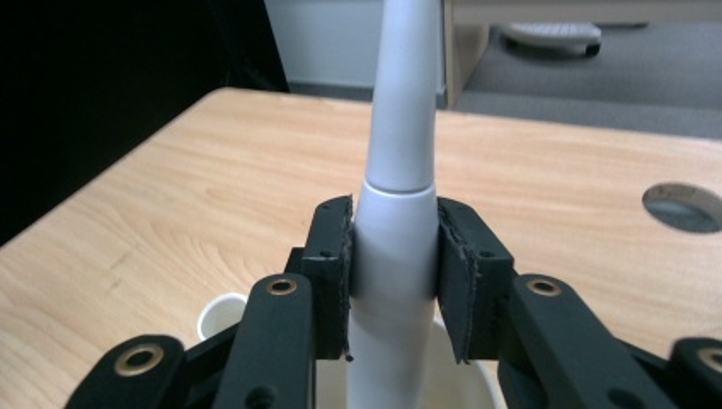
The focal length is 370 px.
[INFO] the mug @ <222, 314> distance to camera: 0.15 meters.
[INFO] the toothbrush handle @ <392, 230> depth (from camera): 0.08 meters.
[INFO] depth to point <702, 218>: 0.26 meters.
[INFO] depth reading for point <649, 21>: 0.97 meters.
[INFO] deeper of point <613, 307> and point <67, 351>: Point <67, 351>.
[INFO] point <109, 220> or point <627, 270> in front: Point <627, 270>.
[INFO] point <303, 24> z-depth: 1.40 meters.
